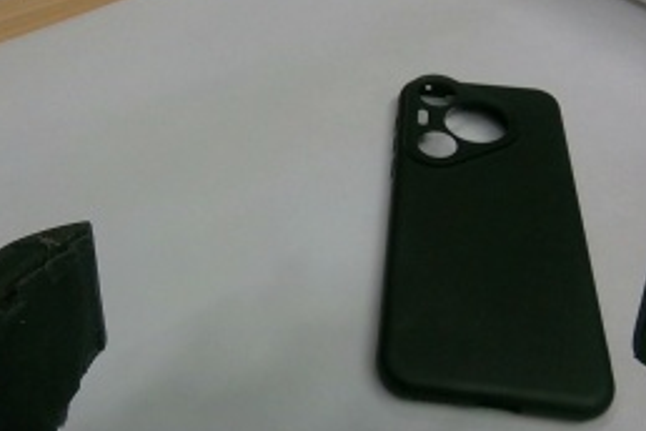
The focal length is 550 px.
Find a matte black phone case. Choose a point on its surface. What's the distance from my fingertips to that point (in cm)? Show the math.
Where the fingertips would meet: at (364, 262), depth ≈ 11.4 cm
Matte black phone case: at (492, 339), depth ≈ 18.7 cm
Forward = object depth - fingertip depth = 18.7 - 11.4 = 7.3 cm
Right of the fingertips ≈ 5.0 cm
Down from the fingertips ≈ 3.1 cm
Distance = sqrt(forward^2 + right^2 + down^2) = sqrt(7.3^2 + 5.0^2 + 3.1^2) = 9.4 cm
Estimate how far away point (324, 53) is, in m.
0.305
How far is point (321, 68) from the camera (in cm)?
29.6
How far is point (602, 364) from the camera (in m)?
0.182
